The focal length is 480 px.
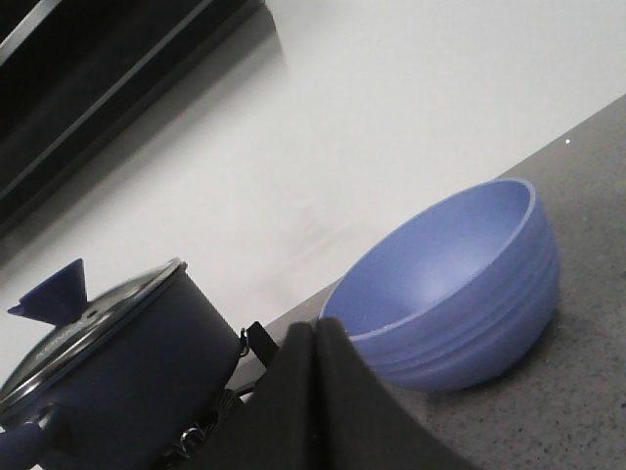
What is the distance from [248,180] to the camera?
59.6cm

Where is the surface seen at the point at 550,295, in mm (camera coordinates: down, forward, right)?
(35, 239, 115)

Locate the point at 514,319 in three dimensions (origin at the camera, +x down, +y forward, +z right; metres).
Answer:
(0.044, 0.226, 0.093)

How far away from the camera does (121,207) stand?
2.049 feet

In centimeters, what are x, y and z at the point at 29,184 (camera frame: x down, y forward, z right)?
(-4.7, 56.4, -33.5)

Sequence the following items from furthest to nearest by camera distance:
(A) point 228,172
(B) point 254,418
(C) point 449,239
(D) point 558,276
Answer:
(A) point 228,172 > (C) point 449,239 > (D) point 558,276 > (B) point 254,418

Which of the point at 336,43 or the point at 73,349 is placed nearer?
the point at 73,349

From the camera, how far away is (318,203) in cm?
59.7

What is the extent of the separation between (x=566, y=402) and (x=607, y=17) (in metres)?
0.439

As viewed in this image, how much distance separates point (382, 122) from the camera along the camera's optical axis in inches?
22.21

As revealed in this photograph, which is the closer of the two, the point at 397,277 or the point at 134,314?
the point at 134,314

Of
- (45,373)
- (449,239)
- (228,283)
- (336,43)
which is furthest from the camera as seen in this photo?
(228,283)

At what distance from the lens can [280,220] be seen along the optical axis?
1.992ft

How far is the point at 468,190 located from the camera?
0.342 m

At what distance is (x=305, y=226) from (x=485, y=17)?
12.26 inches

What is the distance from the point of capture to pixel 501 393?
25.5cm

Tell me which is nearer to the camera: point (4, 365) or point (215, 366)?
point (215, 366)

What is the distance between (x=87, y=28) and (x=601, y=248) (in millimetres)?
520

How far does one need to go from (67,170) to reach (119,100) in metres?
0.123

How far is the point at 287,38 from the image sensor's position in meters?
0.550

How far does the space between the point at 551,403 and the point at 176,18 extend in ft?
1.542

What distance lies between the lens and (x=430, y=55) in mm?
539

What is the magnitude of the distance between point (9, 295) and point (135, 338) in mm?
483
